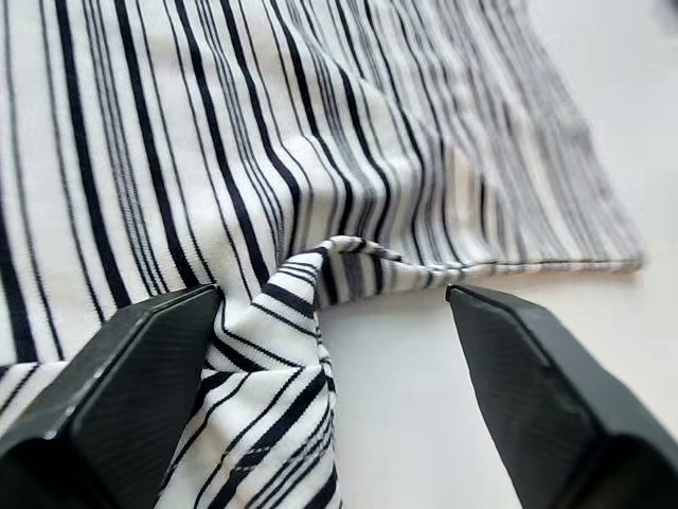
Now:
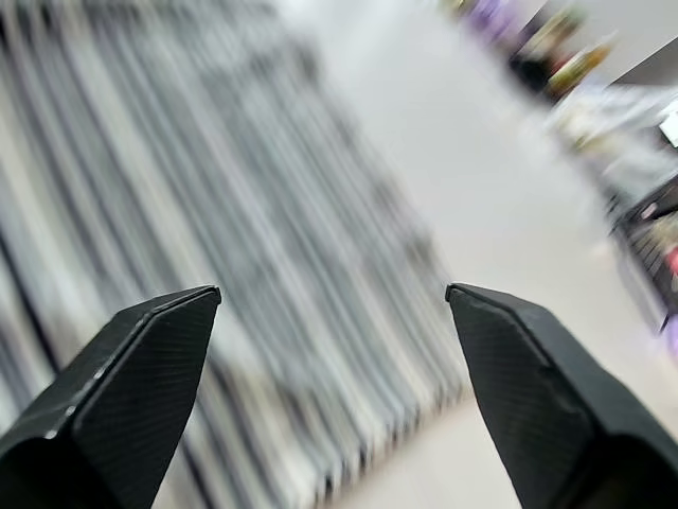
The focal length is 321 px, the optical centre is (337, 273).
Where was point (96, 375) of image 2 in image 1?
on the gripper
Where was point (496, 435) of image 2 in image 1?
on the gripper
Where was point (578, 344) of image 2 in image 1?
on the gripper
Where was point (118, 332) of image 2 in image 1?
on the gripper
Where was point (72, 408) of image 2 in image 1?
on the gripper
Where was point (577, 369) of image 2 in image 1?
on the gripper
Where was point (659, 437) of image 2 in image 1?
on the gripper
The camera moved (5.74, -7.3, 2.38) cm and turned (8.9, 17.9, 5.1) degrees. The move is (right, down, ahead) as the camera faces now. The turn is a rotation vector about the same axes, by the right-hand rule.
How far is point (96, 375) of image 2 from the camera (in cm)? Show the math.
Same point in image 1: it moves with the camera, so can't triangulate
Estimated depth ≈ 5.5 cm
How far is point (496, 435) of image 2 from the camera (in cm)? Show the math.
Same point in image 1: it moves with the camera, so can't triangulate
Estimated depth ≈ 7.4 cm
